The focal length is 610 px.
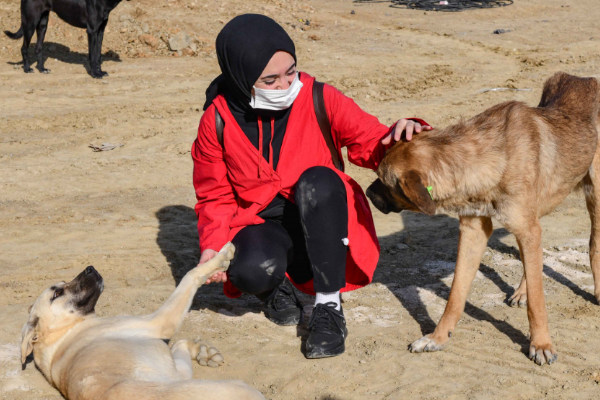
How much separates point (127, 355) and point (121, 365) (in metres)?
0.08

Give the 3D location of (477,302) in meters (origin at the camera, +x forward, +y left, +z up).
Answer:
(4.73, -1.39, -0.80)

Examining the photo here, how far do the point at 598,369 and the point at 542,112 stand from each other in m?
1.77

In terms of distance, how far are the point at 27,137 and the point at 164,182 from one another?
2.76 m

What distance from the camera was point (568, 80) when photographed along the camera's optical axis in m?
4.96

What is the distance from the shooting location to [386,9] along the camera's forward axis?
18.1 m

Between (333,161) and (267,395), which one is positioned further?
(333,161)

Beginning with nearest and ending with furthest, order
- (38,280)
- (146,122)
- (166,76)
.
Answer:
1. (38,280)
2. (146,122)
3. (166,76)

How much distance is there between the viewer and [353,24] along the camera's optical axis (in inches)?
623

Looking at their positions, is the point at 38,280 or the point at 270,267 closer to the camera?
the point at 270,267

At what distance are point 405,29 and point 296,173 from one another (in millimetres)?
12415

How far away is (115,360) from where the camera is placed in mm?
3184

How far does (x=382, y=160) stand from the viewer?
3930 mm

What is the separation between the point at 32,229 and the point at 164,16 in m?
9.87

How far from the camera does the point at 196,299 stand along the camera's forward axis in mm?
4730

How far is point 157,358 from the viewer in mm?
3344

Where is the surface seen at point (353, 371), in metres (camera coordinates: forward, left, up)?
(3.69, -0.33, -1.04)

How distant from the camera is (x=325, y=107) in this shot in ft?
13.1

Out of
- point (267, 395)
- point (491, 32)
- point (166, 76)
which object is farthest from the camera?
point (491, 32)

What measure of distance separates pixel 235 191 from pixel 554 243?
133 inches

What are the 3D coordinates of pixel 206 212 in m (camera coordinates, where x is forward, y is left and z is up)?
(4.14, 0.64, -0.09)

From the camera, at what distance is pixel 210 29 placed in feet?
46.5
